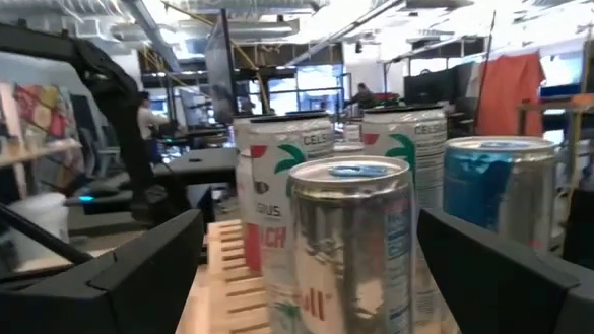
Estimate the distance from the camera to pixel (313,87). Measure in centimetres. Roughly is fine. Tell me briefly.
Roughly 492cm from the viewpoint.
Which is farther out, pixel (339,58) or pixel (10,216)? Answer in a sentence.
Pixel (339,58) is the more distant one.
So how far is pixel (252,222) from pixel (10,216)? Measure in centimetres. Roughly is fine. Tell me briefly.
roughly 60cm
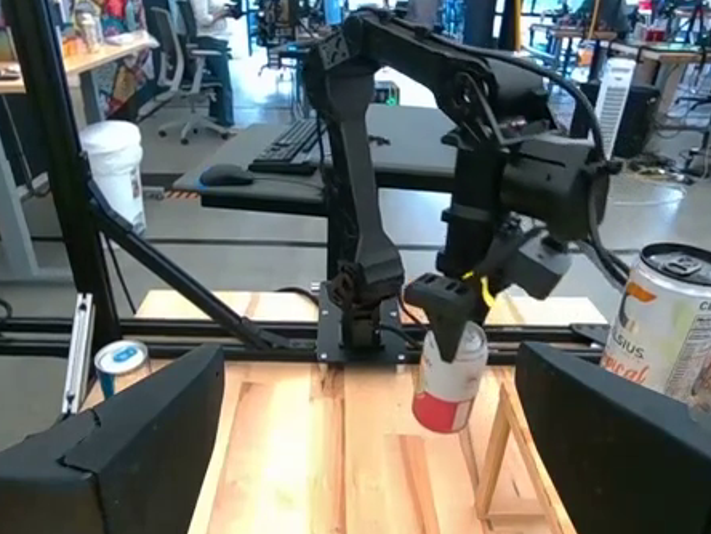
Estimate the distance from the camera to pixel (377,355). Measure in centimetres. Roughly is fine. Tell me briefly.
Roughly 73cm from the viewpoint.
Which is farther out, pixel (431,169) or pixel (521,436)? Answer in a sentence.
Pixel (431,169) is the more distant one.
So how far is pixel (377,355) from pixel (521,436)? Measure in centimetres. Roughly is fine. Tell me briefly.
roughly 33cm
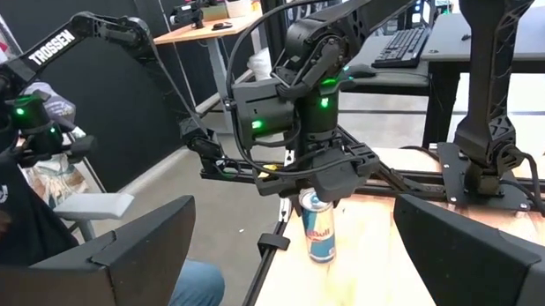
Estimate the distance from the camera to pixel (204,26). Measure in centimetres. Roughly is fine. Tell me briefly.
Roughly 234cm from the viewpoint.
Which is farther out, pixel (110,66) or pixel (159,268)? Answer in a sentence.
Pixel (110,66) is the more distant one.
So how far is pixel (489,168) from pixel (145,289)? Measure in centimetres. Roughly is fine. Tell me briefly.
roughly 60cm
